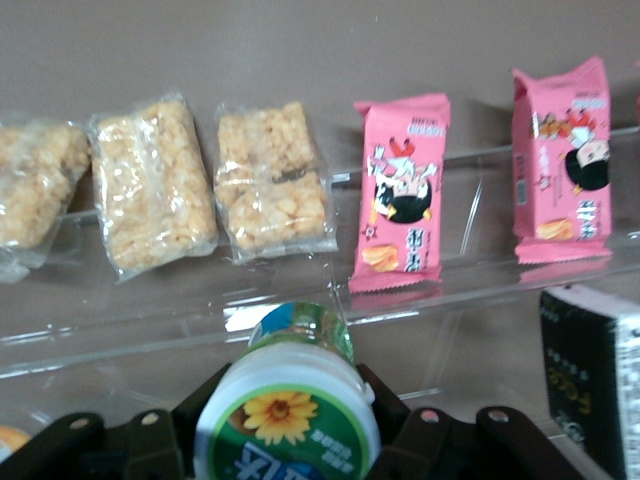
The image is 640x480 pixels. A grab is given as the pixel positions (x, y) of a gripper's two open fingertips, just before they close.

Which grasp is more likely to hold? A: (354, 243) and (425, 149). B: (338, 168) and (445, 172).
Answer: B

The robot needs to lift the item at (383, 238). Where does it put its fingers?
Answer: [[331, 190], [447, 202]]

